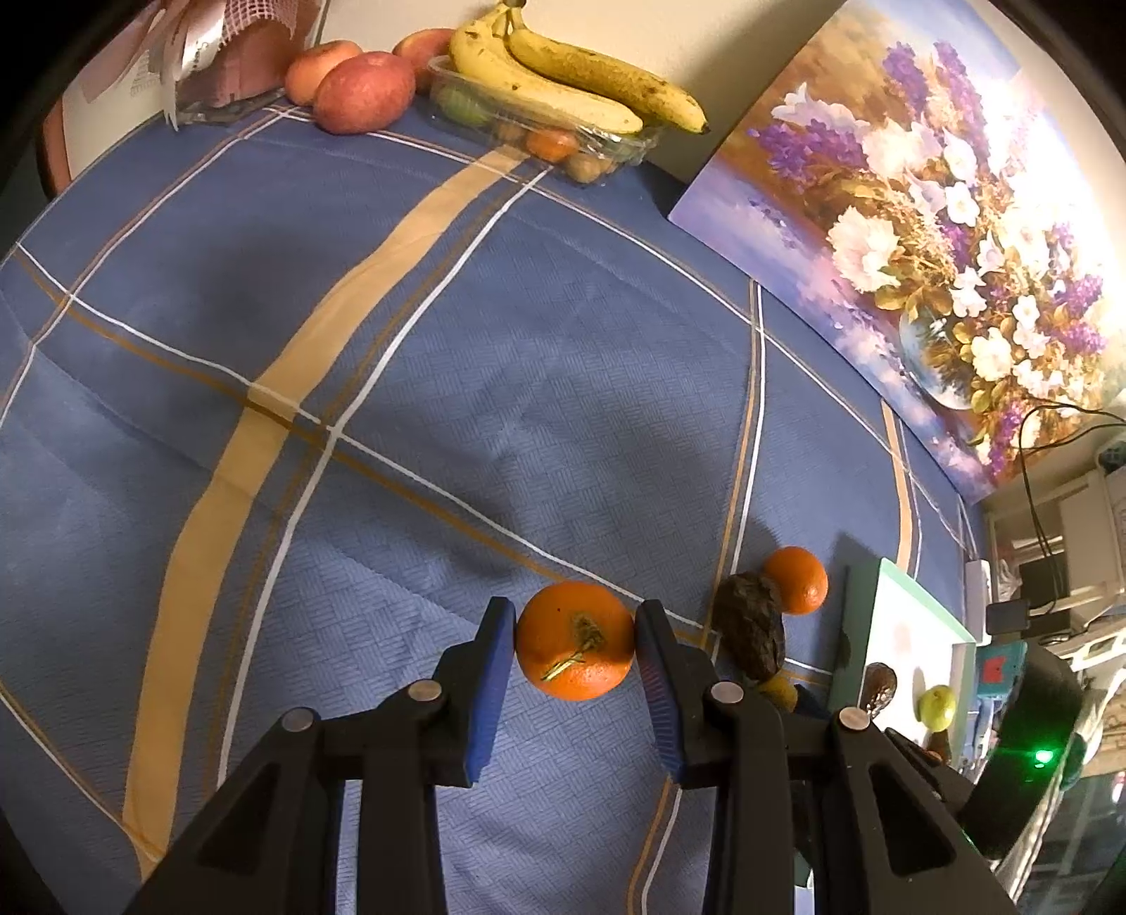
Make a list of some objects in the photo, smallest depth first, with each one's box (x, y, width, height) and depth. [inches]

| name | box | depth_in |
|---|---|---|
| dark brown dried fruit | [713, 572, 72, 110] | 7.3 |
| dark brown dried fruit | [859, 662, 38, 57] | 8.2 |

